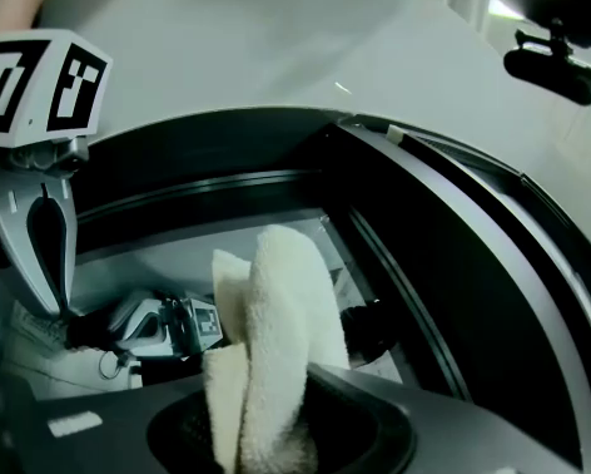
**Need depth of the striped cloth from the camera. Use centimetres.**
Not visible.

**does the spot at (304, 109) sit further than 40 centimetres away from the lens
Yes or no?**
No.

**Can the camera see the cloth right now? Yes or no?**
Yes.

